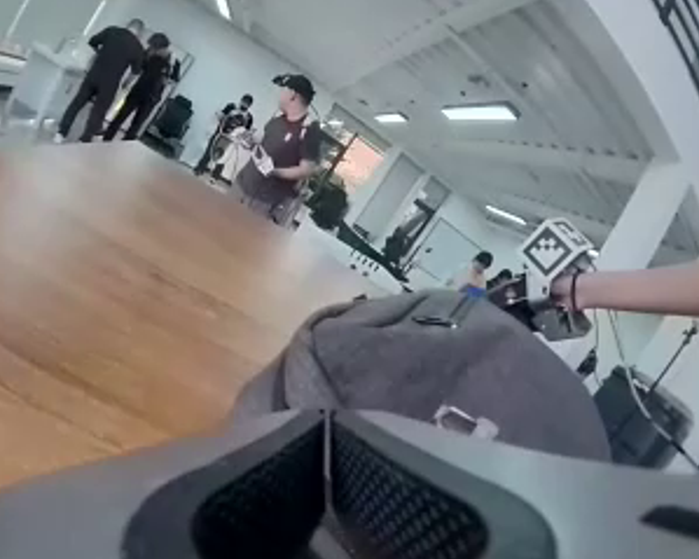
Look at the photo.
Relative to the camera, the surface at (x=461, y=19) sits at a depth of 2158 mm.
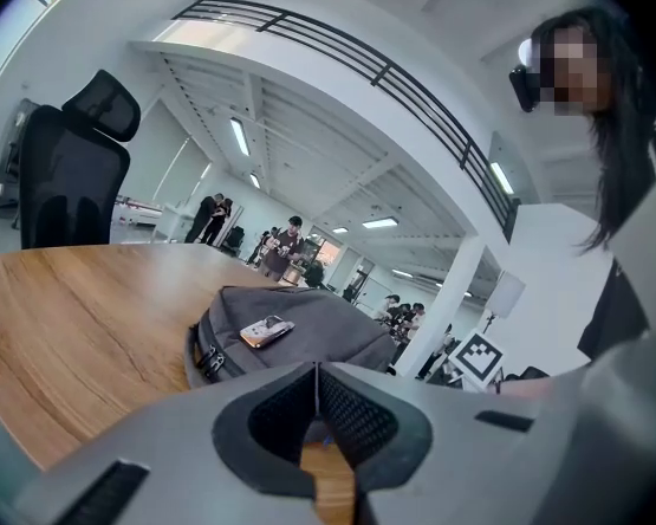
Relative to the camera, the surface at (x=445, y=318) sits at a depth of 2022 mm.
